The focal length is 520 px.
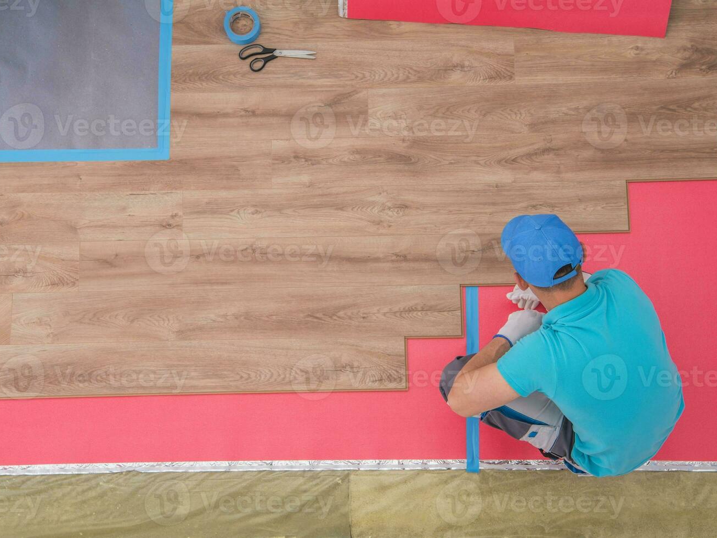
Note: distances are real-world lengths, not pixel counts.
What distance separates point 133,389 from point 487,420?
4.27 feet

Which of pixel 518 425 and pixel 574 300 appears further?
pixel 518 425

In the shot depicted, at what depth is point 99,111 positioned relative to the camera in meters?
2.05

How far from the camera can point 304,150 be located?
203cm

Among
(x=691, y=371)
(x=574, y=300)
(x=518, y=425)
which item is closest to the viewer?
(x=574, y=300)

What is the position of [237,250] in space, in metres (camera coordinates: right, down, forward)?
(-0.47, -0.07, 1.99)

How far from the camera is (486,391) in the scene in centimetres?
142

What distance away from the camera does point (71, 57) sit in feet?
6.78

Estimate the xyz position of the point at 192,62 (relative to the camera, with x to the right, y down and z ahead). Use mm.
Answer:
(-669, -831, 2065)

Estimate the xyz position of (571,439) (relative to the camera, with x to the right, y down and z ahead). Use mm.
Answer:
(662, 529, 1610)

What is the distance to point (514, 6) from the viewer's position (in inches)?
80.3

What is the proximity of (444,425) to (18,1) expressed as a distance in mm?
2394

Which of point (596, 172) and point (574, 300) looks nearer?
point (574, 300)

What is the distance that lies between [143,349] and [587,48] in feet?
6.90

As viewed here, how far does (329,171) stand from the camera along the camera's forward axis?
2022 millimetres

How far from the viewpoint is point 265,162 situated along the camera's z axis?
2.02m

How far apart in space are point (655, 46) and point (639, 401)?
149 centimetres

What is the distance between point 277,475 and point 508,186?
4.58 feet

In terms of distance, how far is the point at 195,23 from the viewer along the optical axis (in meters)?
2.08

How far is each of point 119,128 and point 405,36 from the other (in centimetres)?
120

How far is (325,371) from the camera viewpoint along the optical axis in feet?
6.38

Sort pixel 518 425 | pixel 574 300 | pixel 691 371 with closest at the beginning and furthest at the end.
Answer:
pixel 574 300, pixel 518 425, pixel 691 371
